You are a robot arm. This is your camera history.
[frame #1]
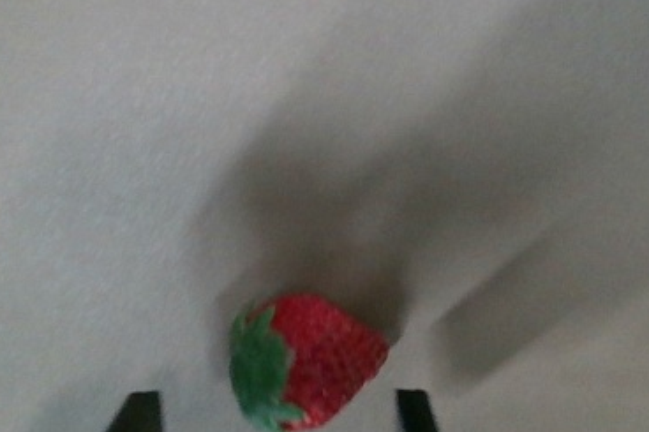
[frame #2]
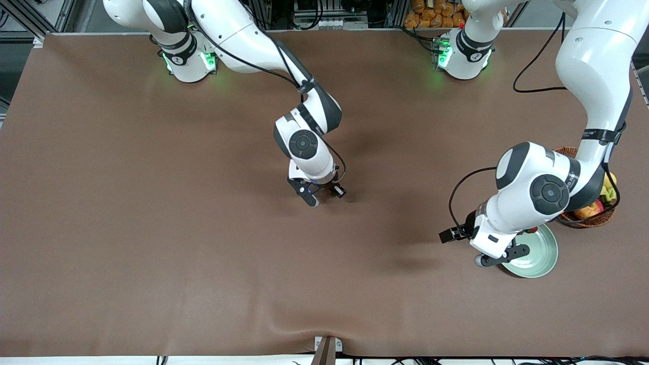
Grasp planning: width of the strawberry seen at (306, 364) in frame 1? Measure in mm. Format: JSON {"result_mm": 32}
